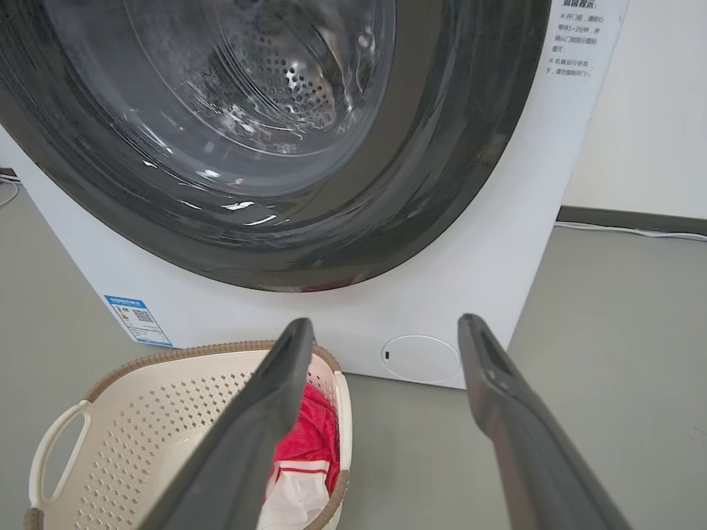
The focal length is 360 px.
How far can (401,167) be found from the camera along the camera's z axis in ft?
0.890

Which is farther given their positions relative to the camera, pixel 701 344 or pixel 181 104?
pixel 701 344

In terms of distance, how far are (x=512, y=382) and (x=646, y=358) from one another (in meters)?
0.638

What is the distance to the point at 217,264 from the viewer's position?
0.386 meters

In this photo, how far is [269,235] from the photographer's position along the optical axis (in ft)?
1.157

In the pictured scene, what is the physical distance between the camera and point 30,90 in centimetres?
32.0

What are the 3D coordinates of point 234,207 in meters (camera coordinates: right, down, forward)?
(-0.115, -0.056, 0.356)

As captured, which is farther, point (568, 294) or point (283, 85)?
point (568, 294)

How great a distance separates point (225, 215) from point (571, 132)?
31.1 centimetres

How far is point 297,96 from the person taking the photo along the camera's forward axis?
320 mm

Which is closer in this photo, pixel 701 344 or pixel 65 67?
pixel 65 67

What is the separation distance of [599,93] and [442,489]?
1.459 ft

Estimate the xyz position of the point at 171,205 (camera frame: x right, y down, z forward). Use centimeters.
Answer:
(-18.0, -5.9, 36.5)

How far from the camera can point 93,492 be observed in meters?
0.380

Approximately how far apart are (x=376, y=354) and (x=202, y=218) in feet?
0.911

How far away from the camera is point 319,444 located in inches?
15.00

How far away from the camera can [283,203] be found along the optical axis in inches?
13.35
